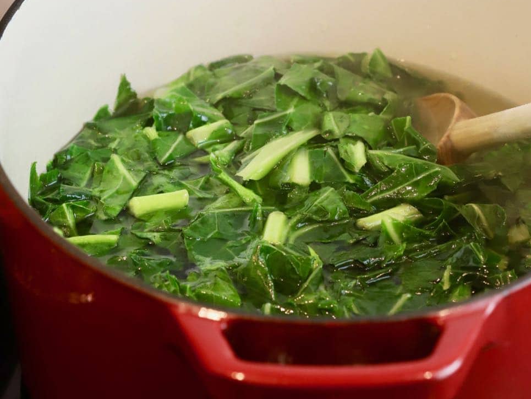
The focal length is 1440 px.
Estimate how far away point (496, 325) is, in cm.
51.3
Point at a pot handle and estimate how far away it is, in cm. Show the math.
Location: (337, 378)
Opposite edges: (197, 370), (499, 335)
Size in pixels = √((499 - 197)² + (370 - 335)²) = 304 px
Real size ≈ 10.5 cm
Depth = focal length × real size / size in pixels = 1440 × 10.5 / 304 = 49.7 cm
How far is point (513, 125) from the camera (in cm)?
68.1
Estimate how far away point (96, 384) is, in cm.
55.5
